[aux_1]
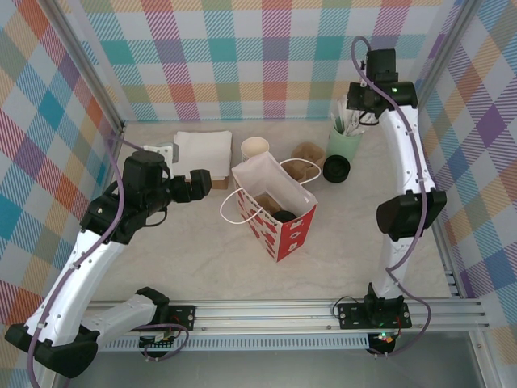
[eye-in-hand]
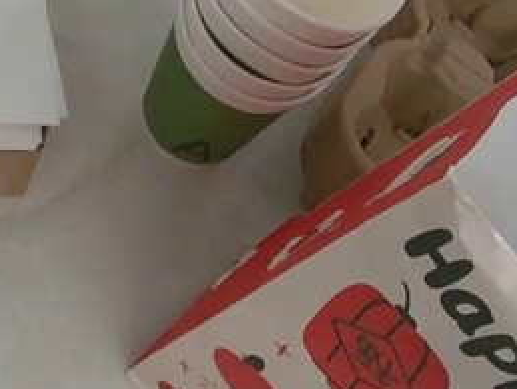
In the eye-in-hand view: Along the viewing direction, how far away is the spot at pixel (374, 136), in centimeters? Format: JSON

{"answer_cm": 47.5}

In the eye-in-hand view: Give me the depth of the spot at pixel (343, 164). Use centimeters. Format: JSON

{"answer_cm": 42.0}

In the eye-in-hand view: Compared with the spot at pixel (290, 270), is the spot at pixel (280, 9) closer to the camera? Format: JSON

{"answer": false}

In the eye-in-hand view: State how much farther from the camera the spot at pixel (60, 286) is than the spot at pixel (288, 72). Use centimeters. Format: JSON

{"answer_cm": 5.4}

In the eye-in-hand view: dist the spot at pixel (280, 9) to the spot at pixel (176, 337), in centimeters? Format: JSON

{"answer_cm": 14.9}

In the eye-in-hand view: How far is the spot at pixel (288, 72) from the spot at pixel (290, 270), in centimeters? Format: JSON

{"answer_cm": 12.7}

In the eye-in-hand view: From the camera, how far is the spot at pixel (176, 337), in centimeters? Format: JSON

{"answer_cm": 34.9}

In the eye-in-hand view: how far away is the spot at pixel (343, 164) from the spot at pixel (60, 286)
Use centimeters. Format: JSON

{"answer_cm": 16.2}

